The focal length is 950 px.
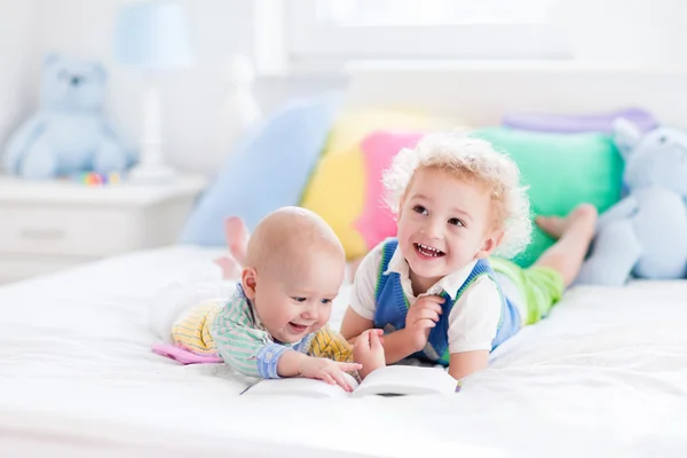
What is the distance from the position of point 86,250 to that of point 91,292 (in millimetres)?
1022

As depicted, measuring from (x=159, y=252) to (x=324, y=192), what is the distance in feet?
1.45

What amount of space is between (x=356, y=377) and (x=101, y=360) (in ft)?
1.29

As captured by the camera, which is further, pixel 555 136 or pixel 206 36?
pixel 206 36

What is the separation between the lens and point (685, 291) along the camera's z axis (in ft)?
6.42

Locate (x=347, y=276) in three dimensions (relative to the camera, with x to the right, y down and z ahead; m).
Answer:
(0.01, 0.11, 2.13)

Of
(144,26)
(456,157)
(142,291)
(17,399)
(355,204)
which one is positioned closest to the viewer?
(17,399)

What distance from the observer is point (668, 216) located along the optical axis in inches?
83.3

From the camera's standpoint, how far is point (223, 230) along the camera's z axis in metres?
2.46

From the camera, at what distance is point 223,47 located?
10.7ft

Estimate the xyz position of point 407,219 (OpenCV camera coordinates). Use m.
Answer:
(0.09, -0.01, 1.40)

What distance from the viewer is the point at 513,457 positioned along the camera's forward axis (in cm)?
99

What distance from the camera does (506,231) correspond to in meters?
1.44

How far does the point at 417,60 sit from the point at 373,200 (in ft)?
3.23

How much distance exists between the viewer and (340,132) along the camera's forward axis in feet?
8.50

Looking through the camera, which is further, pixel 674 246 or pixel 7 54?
pixel 7 54

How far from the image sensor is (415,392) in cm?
121

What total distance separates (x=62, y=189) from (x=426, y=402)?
2054mm

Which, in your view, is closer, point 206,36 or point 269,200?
point 269,200

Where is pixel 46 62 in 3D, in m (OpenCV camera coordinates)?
(-1.02, -0.57, 3.26)

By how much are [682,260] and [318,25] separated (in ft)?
5.25

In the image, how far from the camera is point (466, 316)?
4.52ft

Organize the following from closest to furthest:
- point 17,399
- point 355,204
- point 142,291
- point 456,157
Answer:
point 17,399, point 456,157, point 142,291, point 355,204
